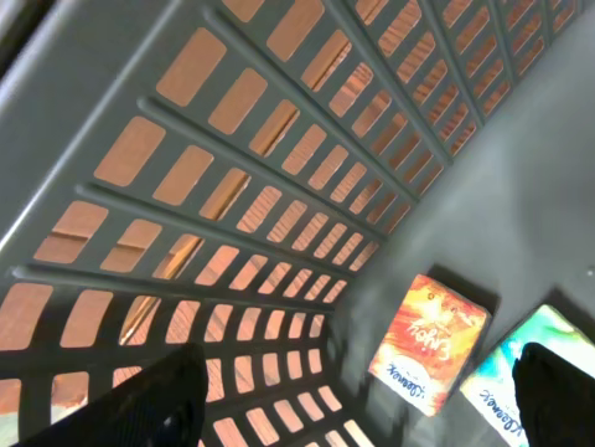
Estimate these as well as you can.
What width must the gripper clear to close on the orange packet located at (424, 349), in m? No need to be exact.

approx. 0.05 m

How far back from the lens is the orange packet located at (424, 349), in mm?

approx. 253 mm

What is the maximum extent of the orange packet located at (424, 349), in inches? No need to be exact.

approx. 3 in

